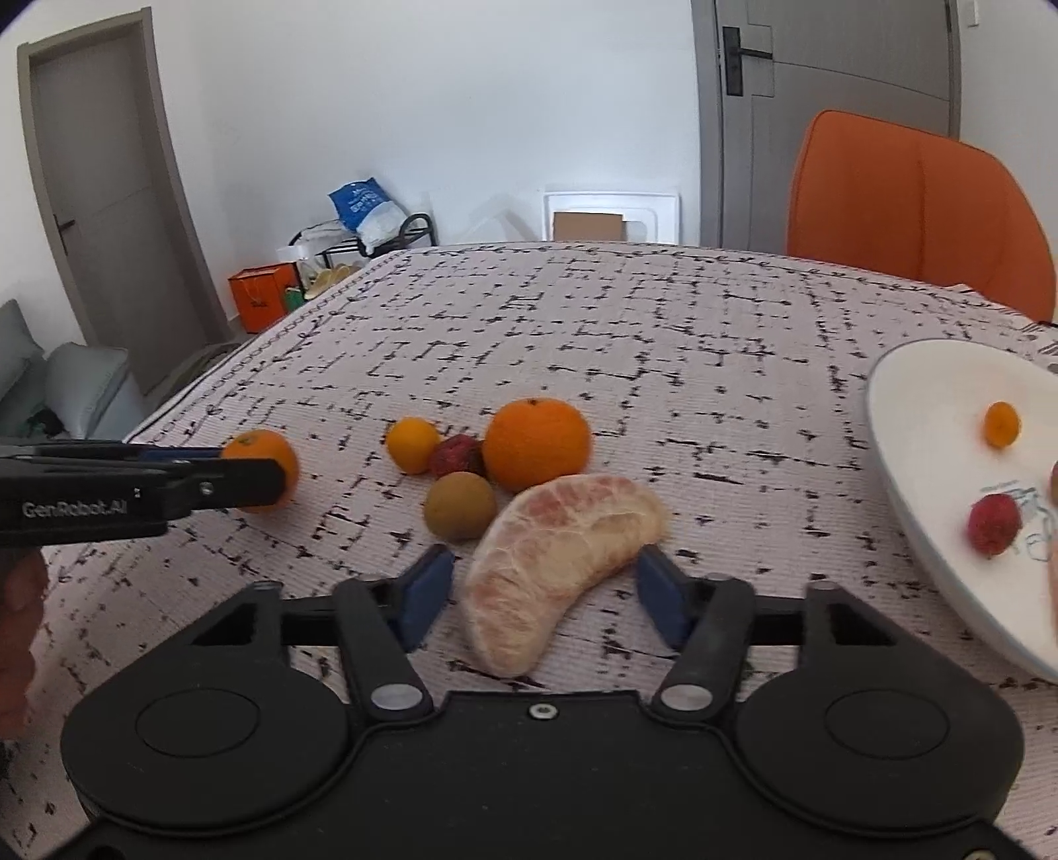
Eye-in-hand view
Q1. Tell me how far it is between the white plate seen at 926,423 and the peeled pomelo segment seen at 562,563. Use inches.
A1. 7.3

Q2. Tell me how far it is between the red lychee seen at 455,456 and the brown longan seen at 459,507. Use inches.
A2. 1.0

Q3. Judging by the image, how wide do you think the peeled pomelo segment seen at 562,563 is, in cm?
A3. 3.9

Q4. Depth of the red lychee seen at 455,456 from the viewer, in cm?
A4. 19.7

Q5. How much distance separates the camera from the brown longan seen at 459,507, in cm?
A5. 17.7

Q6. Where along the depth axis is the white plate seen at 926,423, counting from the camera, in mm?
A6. 183

